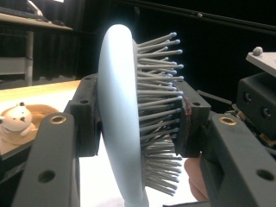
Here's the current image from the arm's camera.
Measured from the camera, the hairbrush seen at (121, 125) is 3.3 in away.
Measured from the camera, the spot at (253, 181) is 2.2 in away.
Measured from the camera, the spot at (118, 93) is 3.2 in away.
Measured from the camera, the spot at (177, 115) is 3.9 in away.
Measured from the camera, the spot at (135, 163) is 3.5 in away.
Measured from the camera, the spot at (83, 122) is 3.3 in away.
